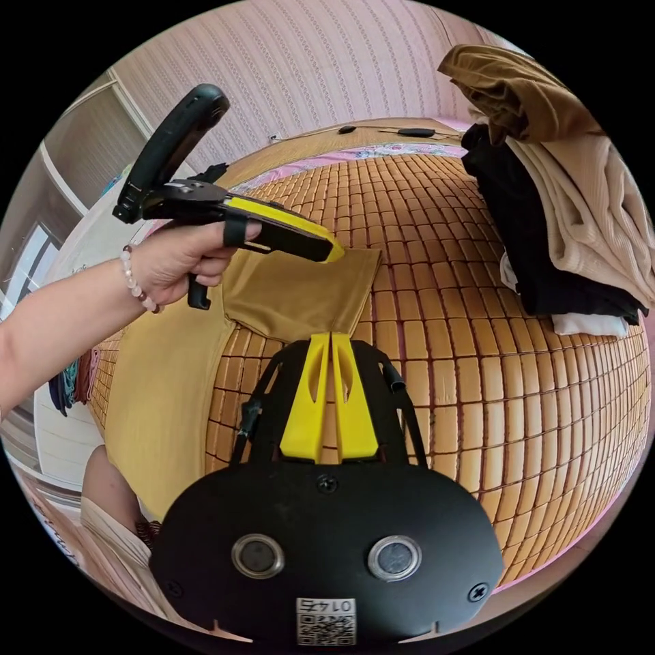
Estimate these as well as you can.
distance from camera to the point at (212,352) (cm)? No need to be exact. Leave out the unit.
21
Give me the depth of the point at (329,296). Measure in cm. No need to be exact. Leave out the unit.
19
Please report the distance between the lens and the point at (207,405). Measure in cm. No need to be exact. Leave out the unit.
18
